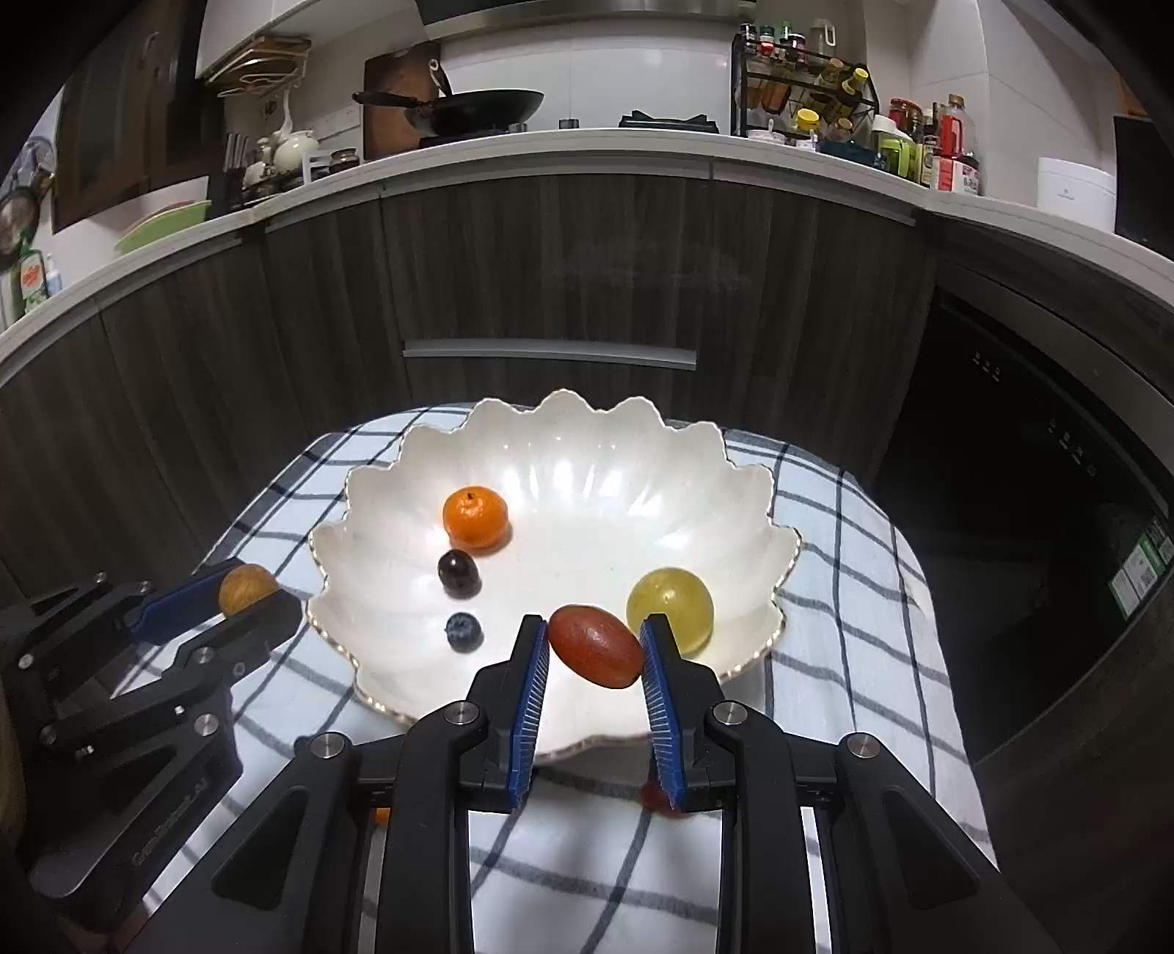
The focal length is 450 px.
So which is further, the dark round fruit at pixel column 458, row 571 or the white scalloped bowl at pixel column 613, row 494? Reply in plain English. The white scalloped bowl is more distant.
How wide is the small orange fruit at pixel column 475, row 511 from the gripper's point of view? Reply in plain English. Best guess: 45 millimeters.
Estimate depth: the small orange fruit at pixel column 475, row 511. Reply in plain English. It's roughly 294 millimeters from the lens.
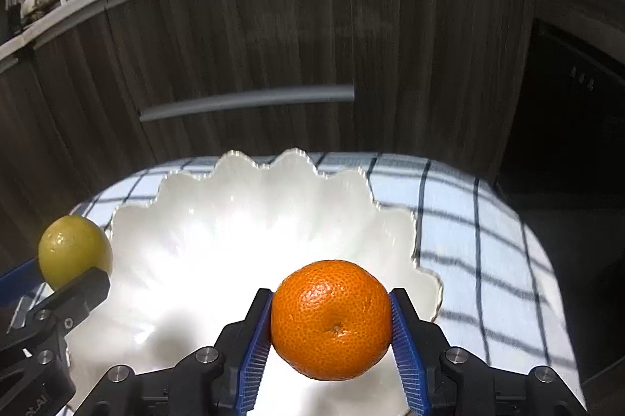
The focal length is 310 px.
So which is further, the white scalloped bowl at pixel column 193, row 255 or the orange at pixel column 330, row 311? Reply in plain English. The white scalloped bowl is more distant.
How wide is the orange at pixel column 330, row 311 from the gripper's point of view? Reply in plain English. Best guess: 41 millimeters.
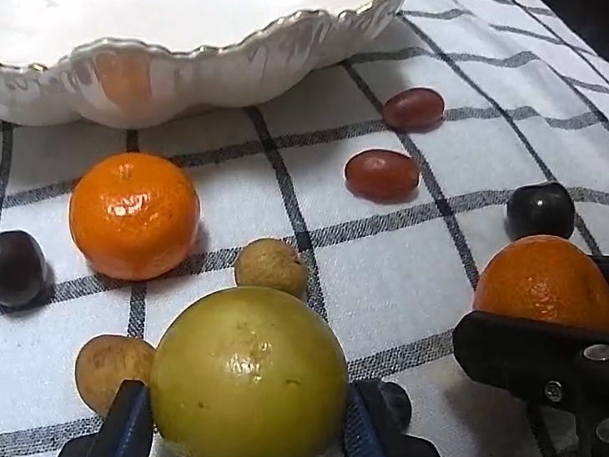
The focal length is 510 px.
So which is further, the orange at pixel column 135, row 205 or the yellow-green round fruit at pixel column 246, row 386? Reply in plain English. The orange is more distant.
